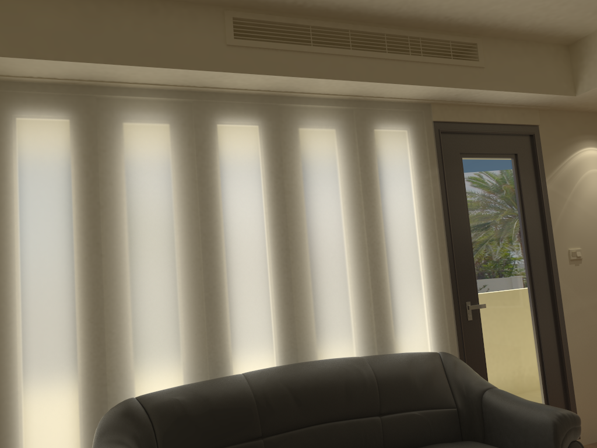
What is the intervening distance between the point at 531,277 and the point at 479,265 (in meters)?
0.47

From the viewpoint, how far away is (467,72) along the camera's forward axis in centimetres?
356

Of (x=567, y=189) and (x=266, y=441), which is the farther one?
(x=567, y=189)

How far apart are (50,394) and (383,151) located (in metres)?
2.49

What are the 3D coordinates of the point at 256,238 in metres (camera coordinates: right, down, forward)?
(-0.26, 0.09, 3.17)

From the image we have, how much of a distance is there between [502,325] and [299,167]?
194 centimetres

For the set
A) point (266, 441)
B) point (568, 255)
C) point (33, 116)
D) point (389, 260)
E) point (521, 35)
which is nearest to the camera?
point (266, 441)

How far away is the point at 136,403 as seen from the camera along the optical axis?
259 centimetres

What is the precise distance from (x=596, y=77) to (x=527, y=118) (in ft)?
1.77

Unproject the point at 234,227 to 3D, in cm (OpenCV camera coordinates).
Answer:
(-39, 2, 313)

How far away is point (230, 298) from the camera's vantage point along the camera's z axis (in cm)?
307

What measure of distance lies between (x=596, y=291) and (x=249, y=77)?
3.19 m

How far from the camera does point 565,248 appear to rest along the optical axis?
13.3ft

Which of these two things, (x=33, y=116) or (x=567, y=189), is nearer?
(x=33, y=116)

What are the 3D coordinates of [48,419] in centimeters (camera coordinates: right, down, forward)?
(-129, 100, 266)

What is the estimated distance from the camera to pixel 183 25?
2.89 meters

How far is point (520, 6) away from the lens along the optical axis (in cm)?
328

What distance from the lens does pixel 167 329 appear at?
2.92 metres

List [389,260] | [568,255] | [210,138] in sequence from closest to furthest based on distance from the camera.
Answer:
1. [210,138]
2. [389,260]
3. [568,255]

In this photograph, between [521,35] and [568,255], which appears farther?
[568,255]

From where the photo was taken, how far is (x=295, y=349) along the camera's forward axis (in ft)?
10.4

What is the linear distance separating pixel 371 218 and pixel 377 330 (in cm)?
74

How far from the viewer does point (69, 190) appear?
9.31 ft
